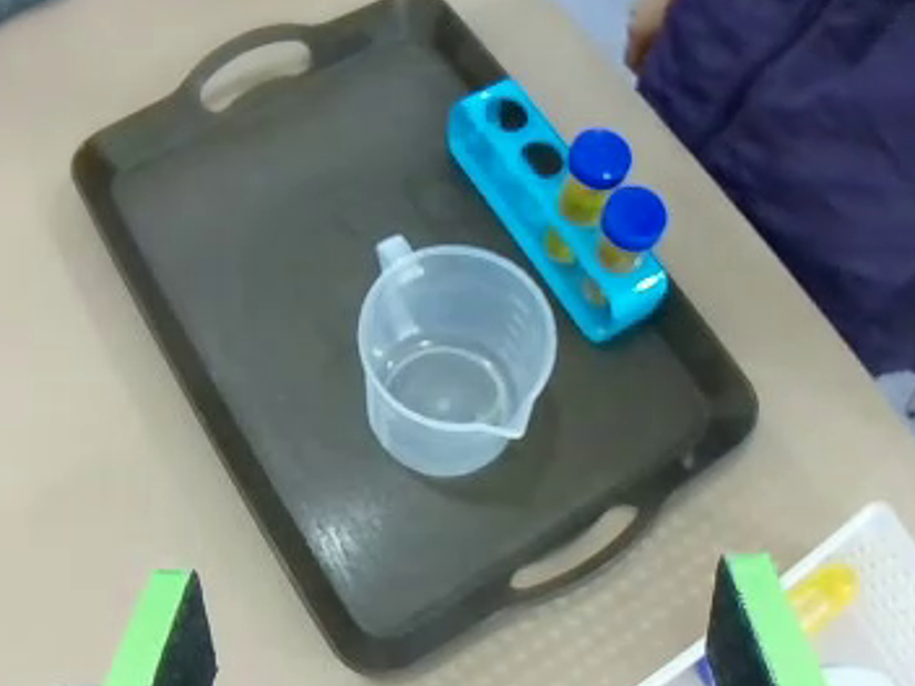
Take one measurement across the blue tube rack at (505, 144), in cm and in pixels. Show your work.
Physical size: about 17.4 cm
Edge pixels: (472, 95), (638, 321)
Apparent size = sqrt((638 - 472)^2 + (321 - 95)^2) = 280 px
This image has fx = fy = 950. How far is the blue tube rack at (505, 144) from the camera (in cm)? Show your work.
Distance from the camera = focal length * physical size / apparent size = 950 * 17.4 / 280 = 59.0 cm
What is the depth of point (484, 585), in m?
0.511
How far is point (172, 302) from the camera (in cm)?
57.0
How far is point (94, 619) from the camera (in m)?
0.495
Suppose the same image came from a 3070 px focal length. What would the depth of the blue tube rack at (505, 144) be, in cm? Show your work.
Distance from the camera = focal length * physical size / apparent size = 3070 * 17.4 / 280 = 190.8 cm
